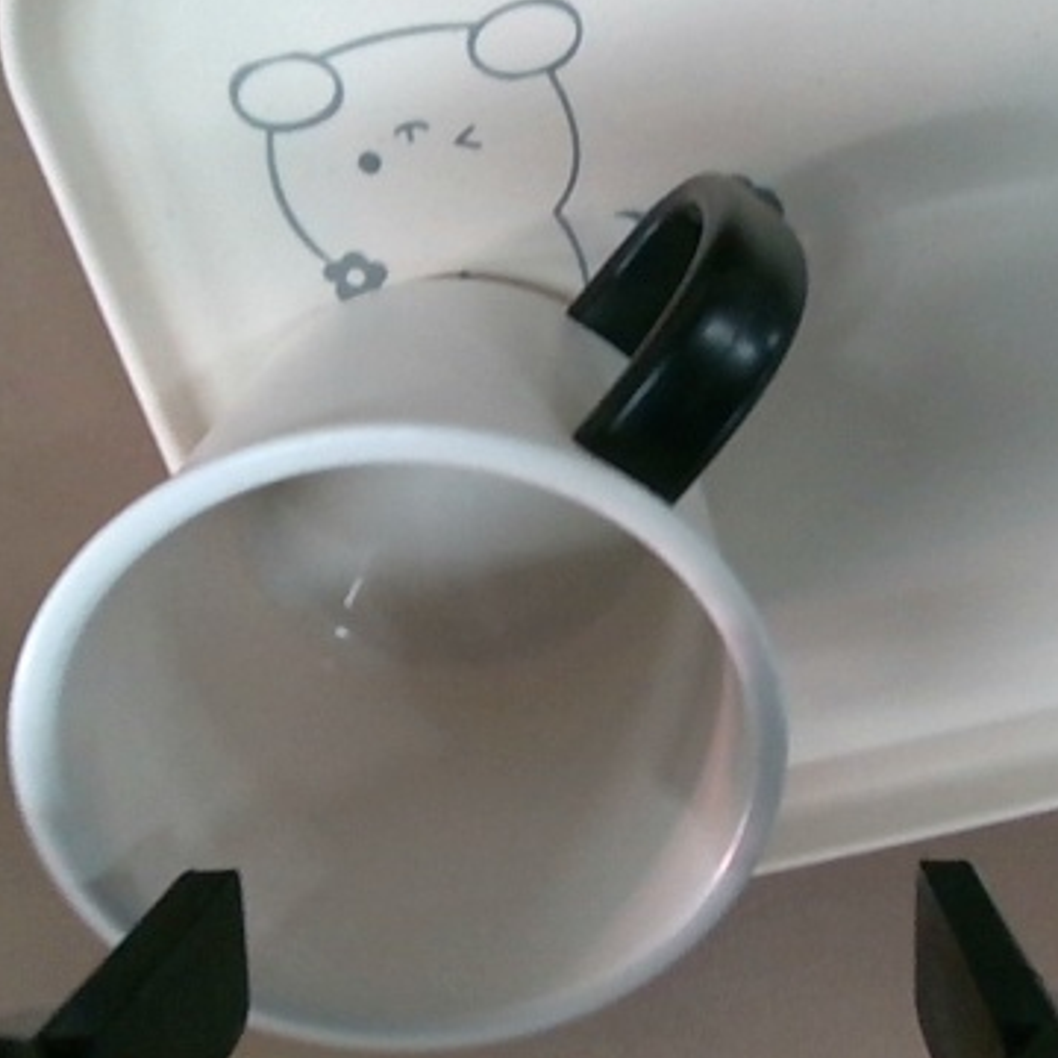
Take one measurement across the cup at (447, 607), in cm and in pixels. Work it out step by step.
Actual size ≈ 8.3 cm
Edges: (51, 591), (758, 621)
Size in the image = √((758 − 51)² + (621 − 591)²) = 708 px
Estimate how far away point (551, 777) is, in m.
0.20
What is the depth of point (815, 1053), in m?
0.29
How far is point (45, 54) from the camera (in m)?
0.18
